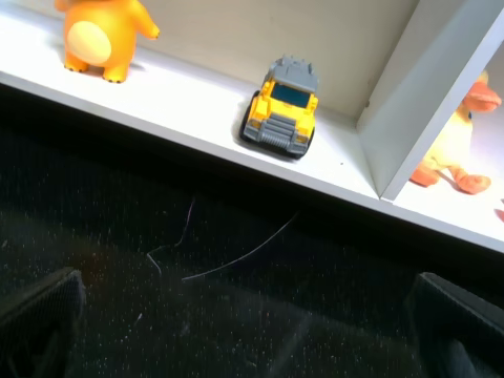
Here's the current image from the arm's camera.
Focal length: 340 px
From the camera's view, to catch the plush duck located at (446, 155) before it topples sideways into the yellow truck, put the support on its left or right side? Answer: Left.
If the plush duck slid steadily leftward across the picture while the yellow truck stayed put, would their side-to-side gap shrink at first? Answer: Yes.
